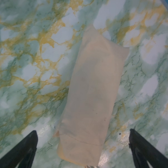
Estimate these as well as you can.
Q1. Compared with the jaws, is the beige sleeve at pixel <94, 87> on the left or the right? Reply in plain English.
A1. Right, judging by the image.

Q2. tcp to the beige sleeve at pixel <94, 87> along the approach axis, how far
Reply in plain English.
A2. It's 4.8 cm.

